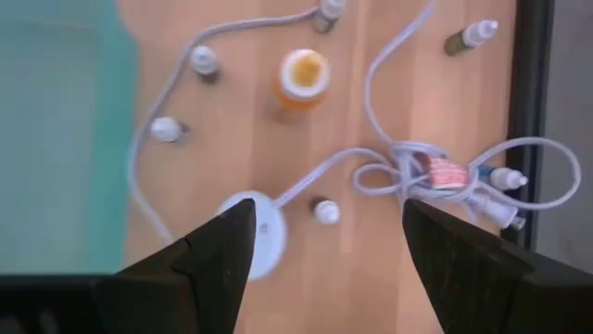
Along the viewing direction, how far away is the spot at pixel (134, 261), in cm? A rough figure will do. Answer in a sentence. Answer: The camera is separated from the spot at pixel (134, 261) by 25 cm.
What is the depth value of the spot at pixel (409, 195), in cm? A rough figure will do. Answer in a sentence. Answer: As far as I can tell, the spot at pixel (409, 195) is 25 cm from the camera.
Length of the straight line joining the spot at pixel (57, 86) and the spot at pixel (332, 238), in cm? A rough figure will do. Answer in a sentence. Answer: Going straight from the spot at pixel (57, 86) to the spot at pixel (332, 238) covers 26 cm.
